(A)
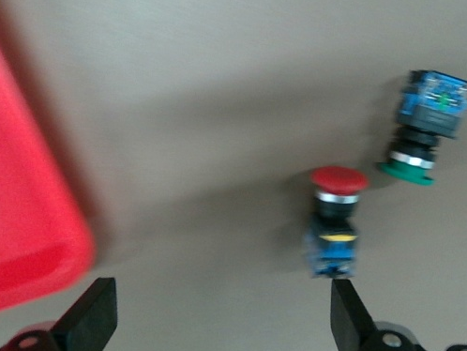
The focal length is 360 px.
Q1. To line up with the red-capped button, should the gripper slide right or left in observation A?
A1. right

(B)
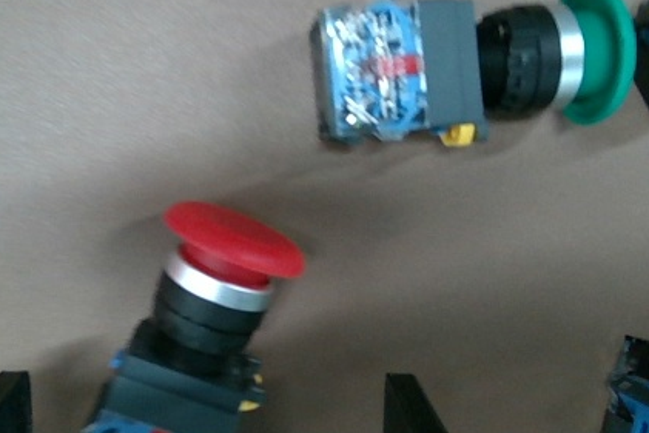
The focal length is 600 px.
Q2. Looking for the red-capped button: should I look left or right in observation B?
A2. left

